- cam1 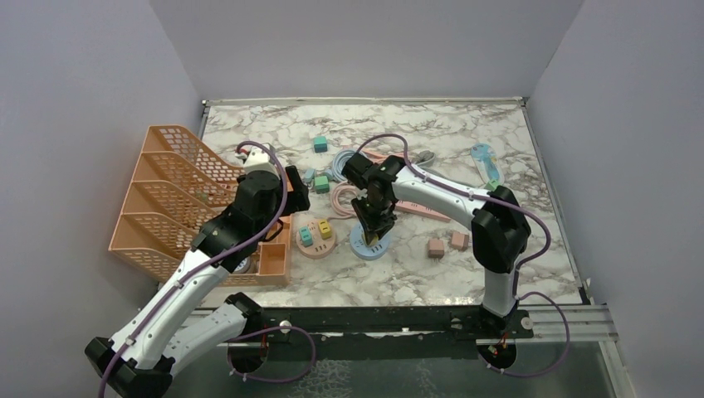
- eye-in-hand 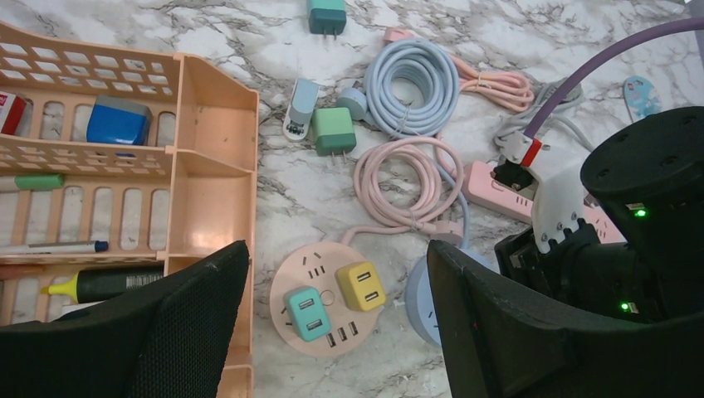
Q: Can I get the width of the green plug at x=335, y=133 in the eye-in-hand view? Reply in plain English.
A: The green plug at x=335, y=133 in the eye-in-hand view has a width of 4.4 centimetres.
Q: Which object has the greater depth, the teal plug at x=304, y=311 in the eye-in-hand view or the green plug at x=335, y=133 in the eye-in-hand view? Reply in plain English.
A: When the teal plug at x=304, y=311 in the eye-in-hand view and the green plug at x=335, y=133 in the eye-in-hand view are compared by camera distance, the farther is the green plug.
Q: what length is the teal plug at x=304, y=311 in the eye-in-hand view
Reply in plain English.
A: In real life, the teal plug at x=304, y=311 in the eye-in-hand view is about 4.2 centimetres long.
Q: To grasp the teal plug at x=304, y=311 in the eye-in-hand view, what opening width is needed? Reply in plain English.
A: The real width of the teal plug at x=304, y=311 in the eye-in-hand view is roughly 2.8 centimetres.
